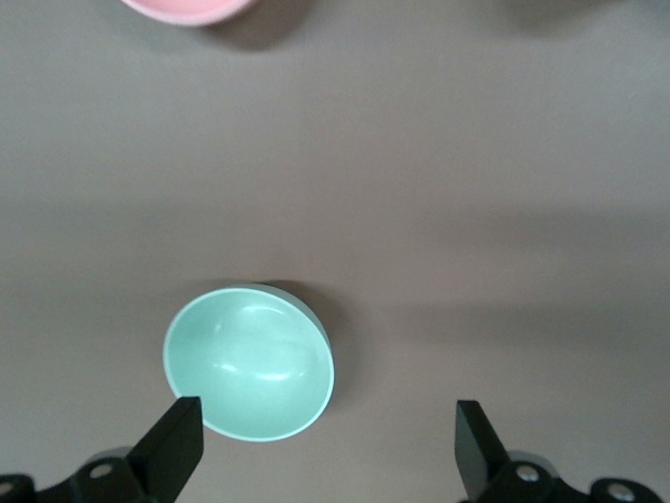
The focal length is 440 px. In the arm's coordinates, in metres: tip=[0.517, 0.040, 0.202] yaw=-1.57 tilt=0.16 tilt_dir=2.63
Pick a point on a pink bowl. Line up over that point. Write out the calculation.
Pink bowl: at (175, 2)
Where the gripper would land: (364, 261)
Offset right in the image: about -0.125 m
Offset up in the image: about 0.191 m
Image right, in the arm's axes = (cos(yaw), sin(yaw)) = (cos(-1.57), sin(-1.57)) = (0.001, -1.000)
Image up, in the arm's axes = (-sin(yaw), cos(yaw)) = (1.000, 0.001)
Move = offset right * image right + offset up * image up = -0.125 * (0.001, -1.000) + 0.191 * (1.000, 0.001) = (0.191, 0.125) m
Goal = tip + move = (0.517, 0.040) + (0.191, 0.125) = (0.708, 0.165) m
Length of the move = sqrt(0.191^2 + 0.125^2) = 0.228 m
Already lined up (within 0.02 m)? 0.228 >= 0.02, so no
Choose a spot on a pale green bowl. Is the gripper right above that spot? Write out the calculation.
Pale green bowl: at (248, 350)
Where the gripper would land: (364, 261)
Offset right in the image: about -0.105 m
Offset up in the image: about -0.082 m
Image right, in the arm's axes = (cos(yaw), sin(yaw)) = (cos(-1.57), sin(-1.57)) = (0.001, -1.000)
Image up, in the arm's axes = (-sin(yaw), cos(yaw)) = (1.000, 0.001)
Move = offset right * image right + offset up * image up = -0.105 * (0.001, -1.000) + (-0.082) * (1.000, 0.001) = (-0.082, 0.105) m
Goal = tip + move = (0.517, 0.040) + (-0.082, 0.105) = (0.435, 0.145) m
Length of the move = sqrt((-0.082)^2 + 0.105^2) = 0.133 m
Lined up (within 0.02 m)? 0.133 >= 0.02, so no
